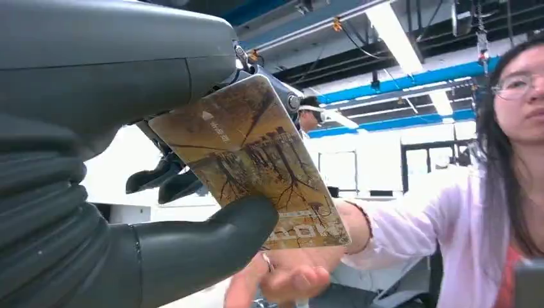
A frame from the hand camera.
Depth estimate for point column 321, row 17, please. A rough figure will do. 8 feet
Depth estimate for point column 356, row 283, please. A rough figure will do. 9 feet
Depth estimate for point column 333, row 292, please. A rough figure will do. 8 feet
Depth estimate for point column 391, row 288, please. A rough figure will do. 8 feet
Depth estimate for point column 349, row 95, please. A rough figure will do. 15 feet
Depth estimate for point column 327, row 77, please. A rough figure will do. 13 feet
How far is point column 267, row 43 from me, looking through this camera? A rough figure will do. 9 feet
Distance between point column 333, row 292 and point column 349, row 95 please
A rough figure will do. 10 feet
